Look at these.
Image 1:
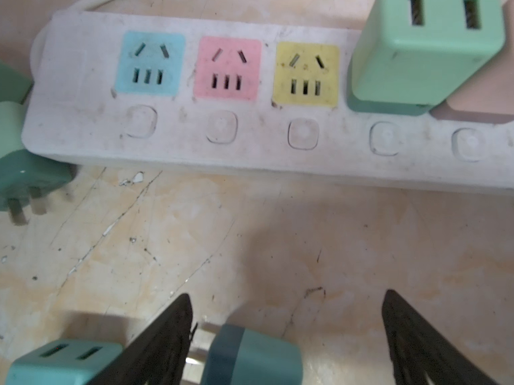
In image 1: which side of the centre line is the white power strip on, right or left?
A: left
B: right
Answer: A
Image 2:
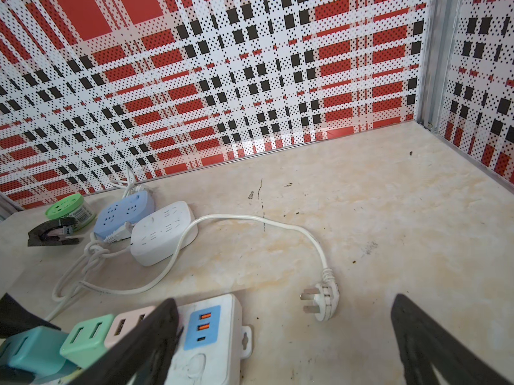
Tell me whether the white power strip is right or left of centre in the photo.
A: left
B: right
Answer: A
